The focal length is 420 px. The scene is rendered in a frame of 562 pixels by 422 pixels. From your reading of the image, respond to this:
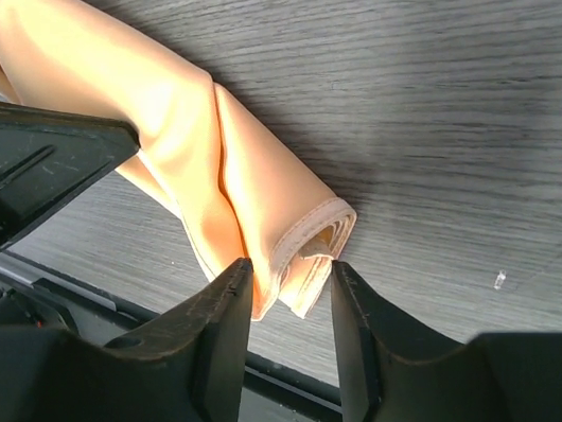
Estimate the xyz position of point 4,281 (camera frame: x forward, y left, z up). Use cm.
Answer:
(52.5, 34.4, -8.8)

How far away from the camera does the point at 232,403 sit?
97 millimetres

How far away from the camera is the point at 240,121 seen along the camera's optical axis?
0.525 feet

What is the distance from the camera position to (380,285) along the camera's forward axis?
0.570 ft

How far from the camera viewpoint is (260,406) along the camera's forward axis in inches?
11.66

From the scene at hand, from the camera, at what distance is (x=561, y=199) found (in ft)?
0.383

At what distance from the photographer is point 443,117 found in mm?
126

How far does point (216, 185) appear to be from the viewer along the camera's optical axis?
0.569 feet

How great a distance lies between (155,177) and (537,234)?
15.7 centimetres

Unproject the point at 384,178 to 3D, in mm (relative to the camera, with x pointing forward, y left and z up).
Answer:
(149, -37, 12)

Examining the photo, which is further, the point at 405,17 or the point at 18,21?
the point at 18,21

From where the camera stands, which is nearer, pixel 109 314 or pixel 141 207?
pixel 141 207

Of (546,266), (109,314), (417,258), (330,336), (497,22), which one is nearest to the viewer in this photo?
(497,22)

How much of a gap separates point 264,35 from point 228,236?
0.263ft

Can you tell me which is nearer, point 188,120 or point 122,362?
point 122,362

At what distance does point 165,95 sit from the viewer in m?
0.171

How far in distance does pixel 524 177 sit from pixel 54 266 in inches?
16.48

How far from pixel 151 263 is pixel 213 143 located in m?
0.149

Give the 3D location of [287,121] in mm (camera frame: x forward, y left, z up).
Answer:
(162, -3, 35)

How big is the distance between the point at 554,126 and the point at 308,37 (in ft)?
0.264

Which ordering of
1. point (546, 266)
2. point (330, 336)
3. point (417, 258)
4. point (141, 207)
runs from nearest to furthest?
point (546, 266), point (417, 258), point (330, 336), point (141, 207)

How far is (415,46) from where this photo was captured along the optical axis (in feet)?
0.398

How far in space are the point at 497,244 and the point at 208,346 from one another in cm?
10.6
